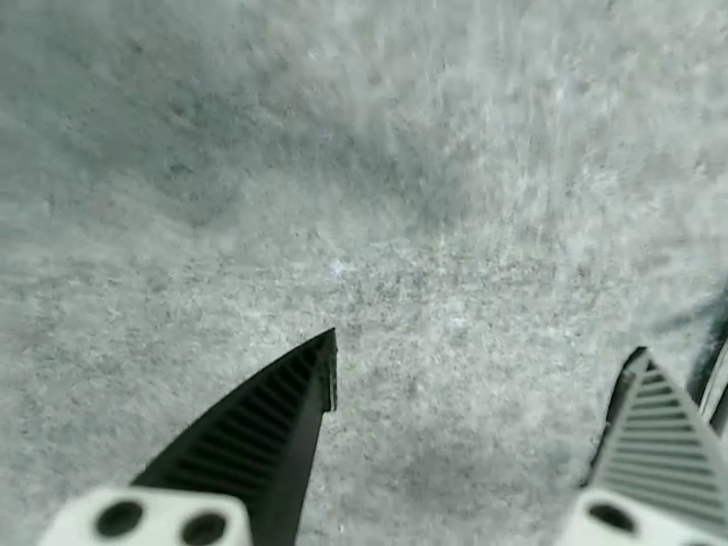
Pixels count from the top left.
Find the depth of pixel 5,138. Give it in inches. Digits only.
5.6
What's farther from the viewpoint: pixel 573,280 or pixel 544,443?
pixel 544,443
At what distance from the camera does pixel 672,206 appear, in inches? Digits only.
5.8
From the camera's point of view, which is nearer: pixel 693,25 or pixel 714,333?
pixel 693,25
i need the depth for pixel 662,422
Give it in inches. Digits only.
3.5
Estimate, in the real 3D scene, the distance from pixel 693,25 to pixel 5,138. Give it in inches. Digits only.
7.3
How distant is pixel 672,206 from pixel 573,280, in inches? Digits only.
1.3
